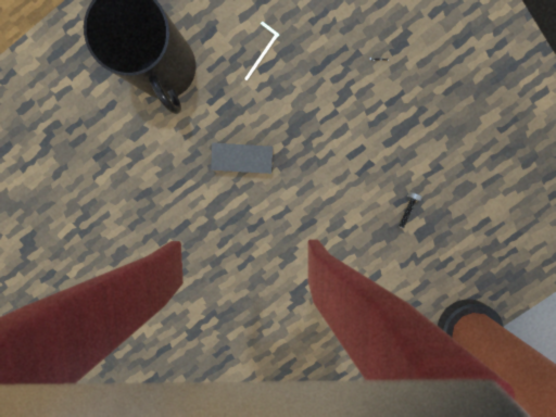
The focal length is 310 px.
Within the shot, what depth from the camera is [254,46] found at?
0.434m

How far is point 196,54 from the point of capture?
43.6 cm

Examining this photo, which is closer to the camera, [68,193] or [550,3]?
[68,193]

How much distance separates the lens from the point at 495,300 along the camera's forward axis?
0.475 metres

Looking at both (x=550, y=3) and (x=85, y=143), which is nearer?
(x=85, y=143)

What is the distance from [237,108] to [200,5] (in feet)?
0.472

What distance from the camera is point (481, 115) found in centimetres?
44.4

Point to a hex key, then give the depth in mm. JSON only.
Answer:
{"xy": [265, 51], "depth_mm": 431}

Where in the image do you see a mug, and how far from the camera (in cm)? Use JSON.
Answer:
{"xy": [138, 46], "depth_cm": 43.1}

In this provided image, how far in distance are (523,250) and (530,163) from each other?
12.8 cm

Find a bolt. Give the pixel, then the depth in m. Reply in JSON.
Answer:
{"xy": [409, 207], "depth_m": 0.446}

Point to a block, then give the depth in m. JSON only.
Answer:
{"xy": [241, 158], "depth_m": 0.433}

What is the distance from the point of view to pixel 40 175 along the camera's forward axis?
456 mm

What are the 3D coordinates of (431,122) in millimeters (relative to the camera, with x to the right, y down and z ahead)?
(218, -123, 445)

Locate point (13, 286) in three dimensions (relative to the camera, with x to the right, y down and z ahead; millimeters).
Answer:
(-401, 118, 475)

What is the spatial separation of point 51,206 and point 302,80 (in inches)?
16.06

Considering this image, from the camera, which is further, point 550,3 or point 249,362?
point 550,3

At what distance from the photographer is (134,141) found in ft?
1.476

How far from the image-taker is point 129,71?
1.390ft

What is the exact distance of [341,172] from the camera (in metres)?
0.454

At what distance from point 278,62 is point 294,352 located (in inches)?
16.93
